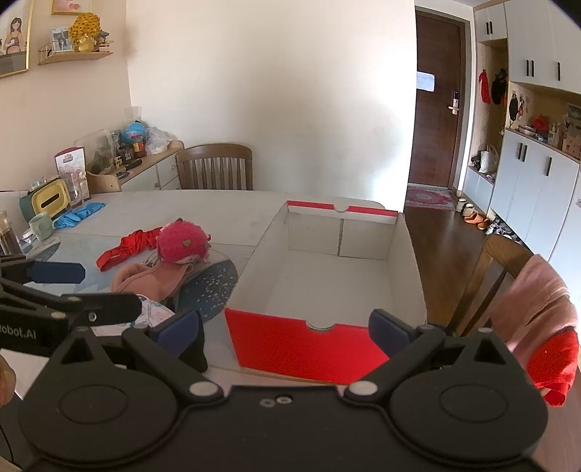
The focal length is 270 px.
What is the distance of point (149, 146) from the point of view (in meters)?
1.440

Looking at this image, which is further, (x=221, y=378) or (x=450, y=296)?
(x=450, y=296)

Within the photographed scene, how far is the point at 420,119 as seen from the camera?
225.7 centimetres

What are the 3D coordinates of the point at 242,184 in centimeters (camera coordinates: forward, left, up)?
(155.1, 26.3, 35.8)

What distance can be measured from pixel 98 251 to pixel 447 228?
2.322 m

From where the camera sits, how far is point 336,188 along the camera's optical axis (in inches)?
62.38

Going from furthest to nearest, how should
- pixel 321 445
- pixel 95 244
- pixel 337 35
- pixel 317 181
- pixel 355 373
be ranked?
1. pixel 317 181
2. pixel 337 35
3. pixel 95 244
4. pixel 355 373
5. pixel 321 445

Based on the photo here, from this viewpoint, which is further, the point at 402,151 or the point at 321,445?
the point at 402,151

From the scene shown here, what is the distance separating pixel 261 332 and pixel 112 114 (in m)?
1.704

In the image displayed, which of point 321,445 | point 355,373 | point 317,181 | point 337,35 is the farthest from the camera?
point 317,181

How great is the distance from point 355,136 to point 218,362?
4.641 ft

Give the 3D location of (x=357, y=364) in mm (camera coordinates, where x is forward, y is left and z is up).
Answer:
(272, -78, -132)

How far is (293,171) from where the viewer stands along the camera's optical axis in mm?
1505

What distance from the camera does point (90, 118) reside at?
1117mm

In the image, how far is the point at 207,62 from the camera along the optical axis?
119.9 cm

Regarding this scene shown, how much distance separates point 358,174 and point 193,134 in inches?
39.47

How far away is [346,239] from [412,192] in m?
2.459

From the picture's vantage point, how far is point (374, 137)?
4.619ft

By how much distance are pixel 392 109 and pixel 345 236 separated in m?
1.236

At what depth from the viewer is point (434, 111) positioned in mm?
2183

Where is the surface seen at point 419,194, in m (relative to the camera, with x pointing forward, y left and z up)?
(2.530, -1.371, 0.521)

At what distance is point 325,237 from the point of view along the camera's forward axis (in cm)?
47.3
